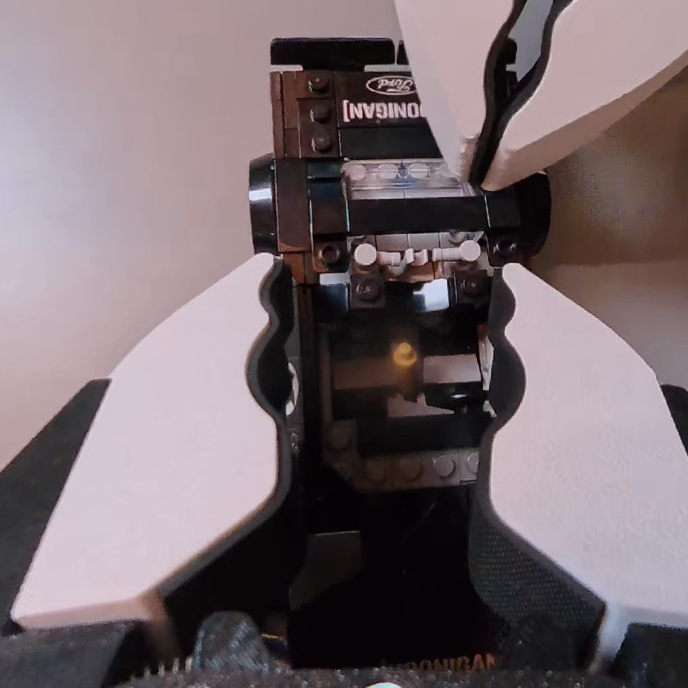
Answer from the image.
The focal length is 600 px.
Looking at this photo, what's the depth of the spot at <205, 517>? Report lengths in centimeters. approximately 7.3 centimetres
Estimate the camera's range to the spot at <686, 119>. Report lengths in centimeters. approximately 18.0 centimetres
Tell me the distance from the camera to the spot at <494, 175>. Report lengths in centimeters. approximately 12.7 centimetres
Looking at this photo, is the spot at <184, 211> farther from the camera than the spot at <561, 663>? (Y/N) Y
